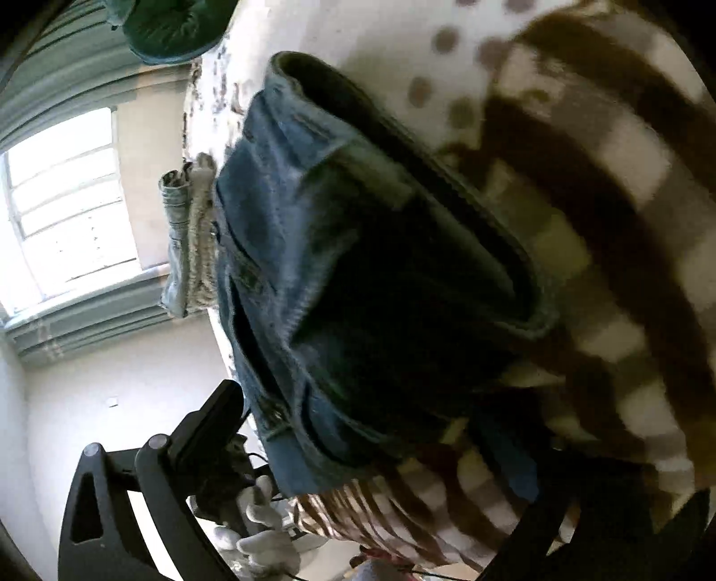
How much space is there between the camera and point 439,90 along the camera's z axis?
0.240ft

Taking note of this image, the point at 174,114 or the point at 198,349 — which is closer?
the point at 174,114

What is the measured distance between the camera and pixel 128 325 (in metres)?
1.750

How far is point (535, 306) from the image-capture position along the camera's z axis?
2.76 inches

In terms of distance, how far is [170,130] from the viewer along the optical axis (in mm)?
1130

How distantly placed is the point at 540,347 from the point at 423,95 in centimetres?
9.7

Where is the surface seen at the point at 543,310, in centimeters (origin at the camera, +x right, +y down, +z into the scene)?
(5.6, 0.2, 6.8)

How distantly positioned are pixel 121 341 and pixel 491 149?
9.320 ft

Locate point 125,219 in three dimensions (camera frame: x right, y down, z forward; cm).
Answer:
(-177.7, -64.2, 149.2)

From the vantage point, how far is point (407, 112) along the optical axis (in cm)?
8.7

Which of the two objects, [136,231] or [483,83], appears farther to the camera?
[136,231]

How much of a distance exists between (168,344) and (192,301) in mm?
2024

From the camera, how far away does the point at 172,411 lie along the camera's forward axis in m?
1.671

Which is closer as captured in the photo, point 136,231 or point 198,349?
point 136,231

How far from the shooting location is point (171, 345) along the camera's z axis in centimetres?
200.6

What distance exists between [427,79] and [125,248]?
8.262ft

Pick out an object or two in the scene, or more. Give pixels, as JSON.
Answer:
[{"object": "jeans", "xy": [367, 268]}, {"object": "blanket", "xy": [627, 224]}]

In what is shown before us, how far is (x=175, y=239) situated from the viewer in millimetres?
414
